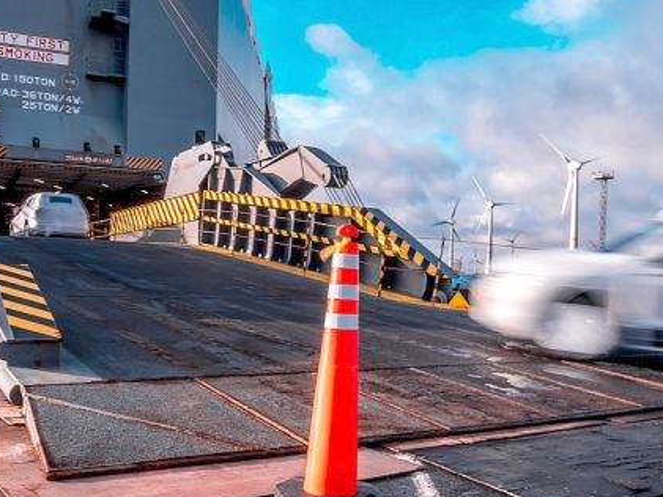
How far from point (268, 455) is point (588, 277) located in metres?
4.88

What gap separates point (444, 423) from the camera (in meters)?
5.16

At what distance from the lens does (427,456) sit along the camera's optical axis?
14.7ft

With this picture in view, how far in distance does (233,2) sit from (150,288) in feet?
70.3

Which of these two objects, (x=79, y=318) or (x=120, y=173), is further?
(x=120, y=173)

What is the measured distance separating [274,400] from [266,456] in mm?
1264

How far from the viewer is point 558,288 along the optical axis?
27.0 ft

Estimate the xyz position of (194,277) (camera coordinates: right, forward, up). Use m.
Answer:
(-2.38, 13.09, -0.51)

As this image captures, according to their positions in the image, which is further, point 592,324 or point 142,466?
point 592,324

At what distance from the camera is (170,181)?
78.4ft

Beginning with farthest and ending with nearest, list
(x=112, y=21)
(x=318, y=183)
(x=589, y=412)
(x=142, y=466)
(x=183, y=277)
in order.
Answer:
(x=112, y=21)
(x=318, y=183)
(x=183, y=277)
(x=589, y=412)
(x=142, y=466)

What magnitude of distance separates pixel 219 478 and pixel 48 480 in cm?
86

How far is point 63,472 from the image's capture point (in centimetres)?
373

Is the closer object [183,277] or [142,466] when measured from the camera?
[142,466]

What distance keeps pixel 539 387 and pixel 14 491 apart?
441 cm

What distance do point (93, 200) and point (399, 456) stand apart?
2745 centimetres

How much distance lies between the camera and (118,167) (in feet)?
76.0

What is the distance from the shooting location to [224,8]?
27500 millimetres

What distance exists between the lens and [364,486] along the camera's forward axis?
3.58m

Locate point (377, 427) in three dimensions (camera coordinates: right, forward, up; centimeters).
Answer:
(29, 497, -116)

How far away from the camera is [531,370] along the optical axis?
732cm

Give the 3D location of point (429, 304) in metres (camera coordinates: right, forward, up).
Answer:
(1.61, 13.13, -0.96)

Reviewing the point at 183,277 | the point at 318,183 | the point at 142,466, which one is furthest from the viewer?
the point at 318,183
